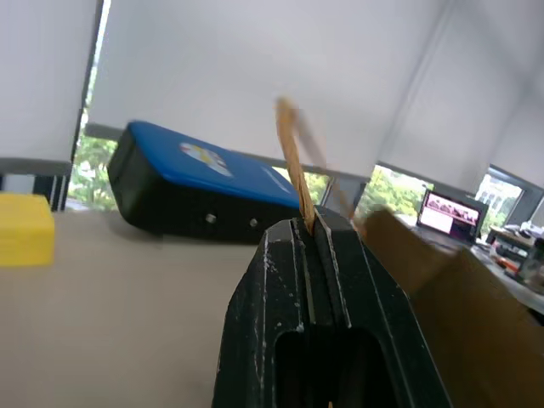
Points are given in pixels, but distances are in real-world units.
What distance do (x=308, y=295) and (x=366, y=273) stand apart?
0.01 metres

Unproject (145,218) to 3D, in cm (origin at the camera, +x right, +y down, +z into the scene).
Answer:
(-17.5, 1.9, 46.7)

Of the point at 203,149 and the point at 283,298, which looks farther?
the point at 203,149

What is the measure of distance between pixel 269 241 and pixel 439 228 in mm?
1611

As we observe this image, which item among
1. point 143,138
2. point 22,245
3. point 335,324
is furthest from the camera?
point 143,138

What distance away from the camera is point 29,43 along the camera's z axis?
1.552 ft

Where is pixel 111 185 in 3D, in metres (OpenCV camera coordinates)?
(-0.238, -0.028, 0.497)

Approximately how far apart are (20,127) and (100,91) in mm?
176

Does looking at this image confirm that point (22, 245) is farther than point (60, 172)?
No

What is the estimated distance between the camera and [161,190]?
0.45m

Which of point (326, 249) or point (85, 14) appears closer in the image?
point (326, 249)

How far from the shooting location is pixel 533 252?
117.4cm

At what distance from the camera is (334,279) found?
6.2cm

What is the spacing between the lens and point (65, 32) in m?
0.51

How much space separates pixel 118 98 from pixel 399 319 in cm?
72.4

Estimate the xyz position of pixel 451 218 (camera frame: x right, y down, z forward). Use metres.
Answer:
(0.812, 0.060, 1.490)

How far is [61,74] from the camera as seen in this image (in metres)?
0.53

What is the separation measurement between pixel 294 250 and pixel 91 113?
69.6 cm

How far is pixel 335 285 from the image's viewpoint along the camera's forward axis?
6.1 cm

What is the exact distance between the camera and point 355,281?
0.06 m

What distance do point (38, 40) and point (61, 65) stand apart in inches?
1.91

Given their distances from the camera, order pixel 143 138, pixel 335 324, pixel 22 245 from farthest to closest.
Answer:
pixel 143 138, pixel 22 245, pixel 335 324

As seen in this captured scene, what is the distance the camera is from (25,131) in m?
0.51
